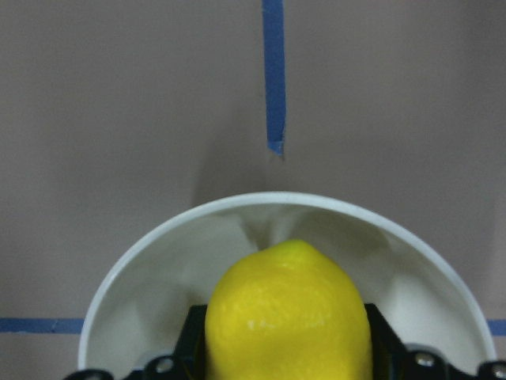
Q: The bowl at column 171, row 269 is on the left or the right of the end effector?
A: The bowl at column 171, row 269? left.
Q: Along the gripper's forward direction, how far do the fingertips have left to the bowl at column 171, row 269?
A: Around 1.6 centimetres to go.
